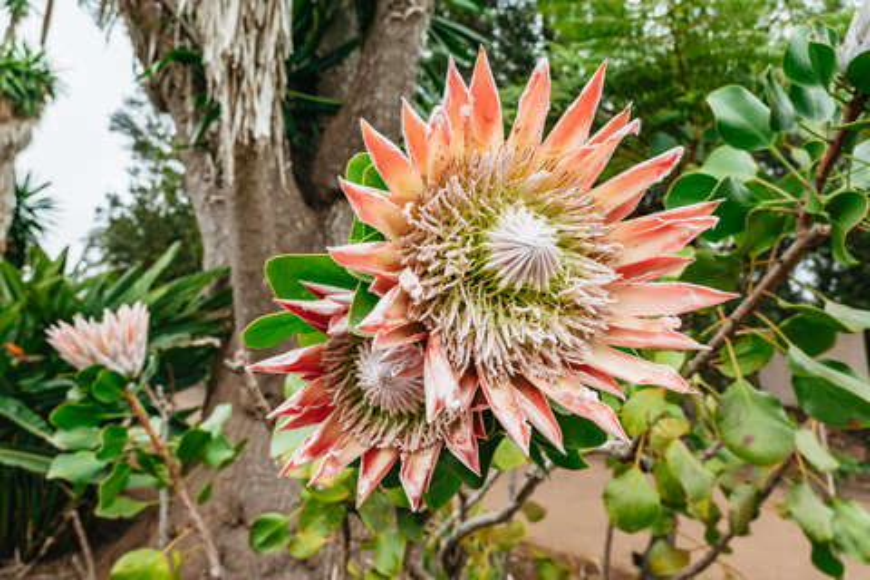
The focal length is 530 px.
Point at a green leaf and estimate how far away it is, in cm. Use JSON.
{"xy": [305, 272], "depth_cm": 26.8}
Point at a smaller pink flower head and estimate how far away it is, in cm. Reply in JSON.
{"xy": [106, 339], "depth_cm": 55.7}
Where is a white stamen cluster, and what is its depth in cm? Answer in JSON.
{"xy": [510, 267], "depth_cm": 26.4}
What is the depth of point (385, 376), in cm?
26.4
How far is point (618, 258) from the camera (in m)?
0.276
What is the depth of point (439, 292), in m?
0.252
